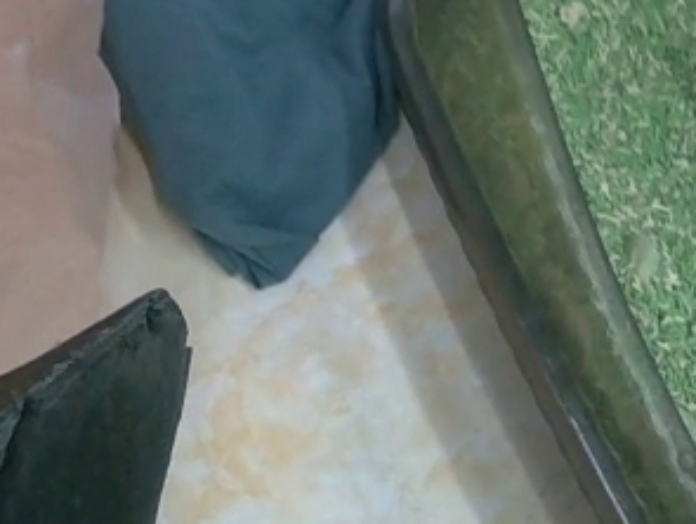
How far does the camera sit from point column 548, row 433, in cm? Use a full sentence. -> The range from the camera to point column 548, row 433 is 38.5 centimeters.
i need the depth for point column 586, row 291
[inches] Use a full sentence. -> Point column 586, row 291 lies at roughly 12.2 inches from the camera.
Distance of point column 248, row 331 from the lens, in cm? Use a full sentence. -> In camera coordinates, point column 248, row 331 has a depth of 38.3 centimeters.
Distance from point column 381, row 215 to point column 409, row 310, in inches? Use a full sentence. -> The Euclidean distance from point column 409, row 310 to point column 381, row 215 measures 1.8 inches.
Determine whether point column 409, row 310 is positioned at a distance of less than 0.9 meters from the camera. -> yes
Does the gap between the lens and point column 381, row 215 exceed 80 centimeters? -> no
